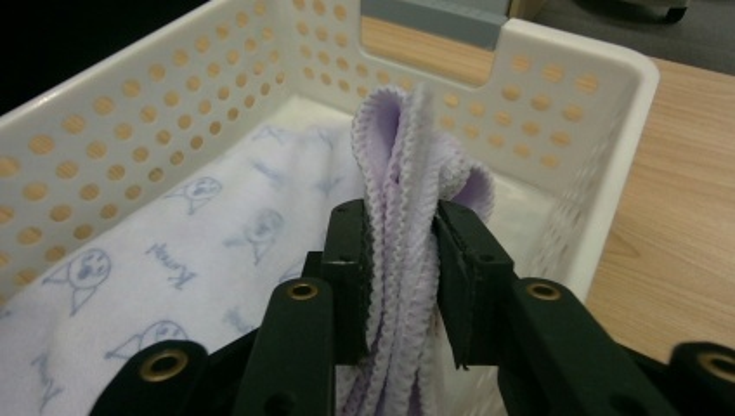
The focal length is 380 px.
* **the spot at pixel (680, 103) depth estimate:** 25 cm
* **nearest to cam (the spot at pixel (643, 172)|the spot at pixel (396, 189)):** the spot at pixel (396, 189)
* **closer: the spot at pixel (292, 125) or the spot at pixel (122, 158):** the spot at pixel (122, 158)
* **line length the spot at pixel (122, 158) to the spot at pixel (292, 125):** 10 cm
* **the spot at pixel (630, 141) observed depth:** 12 cm
